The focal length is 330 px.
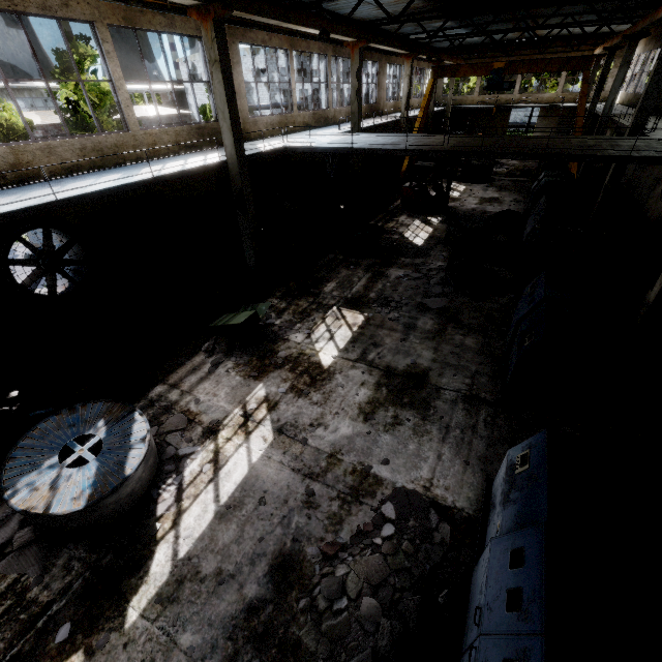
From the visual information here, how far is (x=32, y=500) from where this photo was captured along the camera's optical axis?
491 centimetres

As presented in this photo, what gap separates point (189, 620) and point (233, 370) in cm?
506

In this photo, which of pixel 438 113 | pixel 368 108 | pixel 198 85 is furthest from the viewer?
pixel 198 85

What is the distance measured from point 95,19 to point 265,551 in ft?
45.6

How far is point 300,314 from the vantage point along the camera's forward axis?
35.0 ft

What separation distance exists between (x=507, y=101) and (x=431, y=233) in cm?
3269

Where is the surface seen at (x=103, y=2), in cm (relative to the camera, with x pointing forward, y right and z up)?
(927, -636, 919)

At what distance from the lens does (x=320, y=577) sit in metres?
4.80

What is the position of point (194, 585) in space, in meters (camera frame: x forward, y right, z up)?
(4.84, -1.99, -3.73)

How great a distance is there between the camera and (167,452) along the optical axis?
668 centimetres

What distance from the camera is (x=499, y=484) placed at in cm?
527

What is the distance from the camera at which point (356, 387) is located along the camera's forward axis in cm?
798

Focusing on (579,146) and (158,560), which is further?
(579,146)

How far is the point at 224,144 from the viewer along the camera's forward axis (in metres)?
10.9

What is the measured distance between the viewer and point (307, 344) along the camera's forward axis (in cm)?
939

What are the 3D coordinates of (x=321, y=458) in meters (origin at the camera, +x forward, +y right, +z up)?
(6.45, -0.19, -2.49)

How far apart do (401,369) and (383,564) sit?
14.9ft

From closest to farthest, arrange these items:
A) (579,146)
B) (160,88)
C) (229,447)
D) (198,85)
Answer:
(229,447) < (579,146) < (198,85) < (160,88)

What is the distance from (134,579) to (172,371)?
473 cm

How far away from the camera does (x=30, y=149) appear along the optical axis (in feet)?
28.4

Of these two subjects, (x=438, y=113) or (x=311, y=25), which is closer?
(x=311, y=25)

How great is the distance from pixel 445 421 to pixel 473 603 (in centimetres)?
329

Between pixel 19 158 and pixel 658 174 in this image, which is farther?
pixel 658 174
